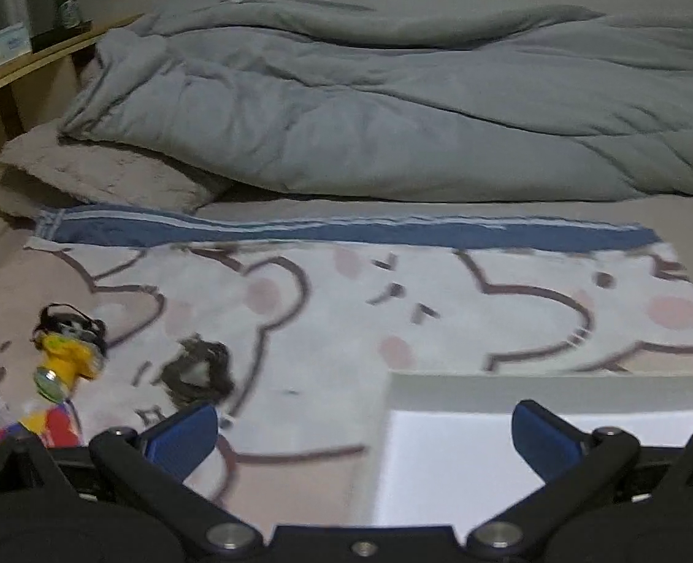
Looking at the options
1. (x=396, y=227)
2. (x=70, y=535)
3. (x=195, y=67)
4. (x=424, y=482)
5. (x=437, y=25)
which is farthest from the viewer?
(x=437, y=25)

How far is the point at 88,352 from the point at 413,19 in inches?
32.79

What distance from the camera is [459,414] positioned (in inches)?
14.41

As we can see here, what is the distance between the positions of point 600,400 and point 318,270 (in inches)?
12.73

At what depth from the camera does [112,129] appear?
2.102 ft

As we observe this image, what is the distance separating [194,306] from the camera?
1.694 ft

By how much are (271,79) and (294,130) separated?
0.137m

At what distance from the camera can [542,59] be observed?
0.703m

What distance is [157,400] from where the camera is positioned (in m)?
0.419

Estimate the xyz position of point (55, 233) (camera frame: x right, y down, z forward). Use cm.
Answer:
(-49.1, -8.2, 65.5)

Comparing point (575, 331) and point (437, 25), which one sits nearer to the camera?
point (575, 331)

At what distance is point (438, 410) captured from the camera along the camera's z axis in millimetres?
369

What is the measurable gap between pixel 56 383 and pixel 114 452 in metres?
0.435

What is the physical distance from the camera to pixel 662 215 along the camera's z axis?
22.55 inches

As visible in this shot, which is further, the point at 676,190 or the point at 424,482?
the point at 676,190

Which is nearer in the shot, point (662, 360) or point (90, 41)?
point (662, 360)

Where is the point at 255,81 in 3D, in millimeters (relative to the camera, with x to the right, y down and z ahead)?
(-160, -347, 729)

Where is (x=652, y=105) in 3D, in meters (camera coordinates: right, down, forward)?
(0.486, -0.288, 0.572)

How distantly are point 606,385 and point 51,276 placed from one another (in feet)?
2.307

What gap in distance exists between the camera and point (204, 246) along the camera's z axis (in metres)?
0.571

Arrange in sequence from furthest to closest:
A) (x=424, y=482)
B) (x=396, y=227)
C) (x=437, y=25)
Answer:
(x=437, y=25) > (x=396, y=227) > (x=424, y=482)

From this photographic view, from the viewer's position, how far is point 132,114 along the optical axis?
640 mm

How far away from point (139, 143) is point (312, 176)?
11.55 inches
